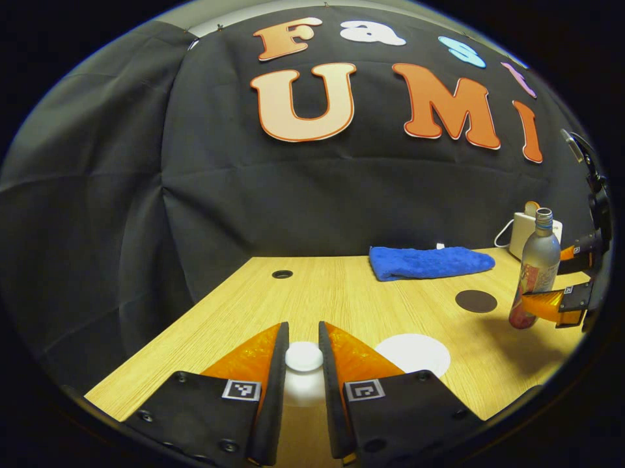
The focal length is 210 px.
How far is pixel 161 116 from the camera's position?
476 millimetres

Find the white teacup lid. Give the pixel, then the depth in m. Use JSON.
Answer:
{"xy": [304, 357], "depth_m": 0.095}

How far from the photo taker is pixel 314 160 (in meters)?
0.56

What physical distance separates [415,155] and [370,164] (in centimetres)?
14.1

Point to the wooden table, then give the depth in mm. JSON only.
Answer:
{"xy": [338, 292], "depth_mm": 416}

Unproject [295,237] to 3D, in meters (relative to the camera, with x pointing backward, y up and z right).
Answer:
(-0.625, -0.012, -0.050)

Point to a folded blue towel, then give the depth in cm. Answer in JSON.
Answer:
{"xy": [431, 262], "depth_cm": 46.0}

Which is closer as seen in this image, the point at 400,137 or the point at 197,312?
the point at 197,312

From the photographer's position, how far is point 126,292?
374mm

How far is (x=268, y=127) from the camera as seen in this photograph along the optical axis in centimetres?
53.7

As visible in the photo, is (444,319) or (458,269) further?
(458,269)

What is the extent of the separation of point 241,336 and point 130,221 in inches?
18.89

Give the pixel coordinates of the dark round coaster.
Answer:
(476,301)

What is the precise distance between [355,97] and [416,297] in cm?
60.5

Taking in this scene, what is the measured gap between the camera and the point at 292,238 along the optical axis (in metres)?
0.63

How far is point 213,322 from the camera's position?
30.3 centimetres

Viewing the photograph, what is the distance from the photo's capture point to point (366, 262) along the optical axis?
57.1cm

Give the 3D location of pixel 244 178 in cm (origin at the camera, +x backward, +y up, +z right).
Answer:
(-58.0, 19.0, -20.1)

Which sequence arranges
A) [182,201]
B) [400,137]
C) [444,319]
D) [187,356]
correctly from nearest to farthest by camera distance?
1. [187,356]
2. [444,319]
3. [400,137]
4. [182,201]

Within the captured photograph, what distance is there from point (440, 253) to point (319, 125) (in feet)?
1.73

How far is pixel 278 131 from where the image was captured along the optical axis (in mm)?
538
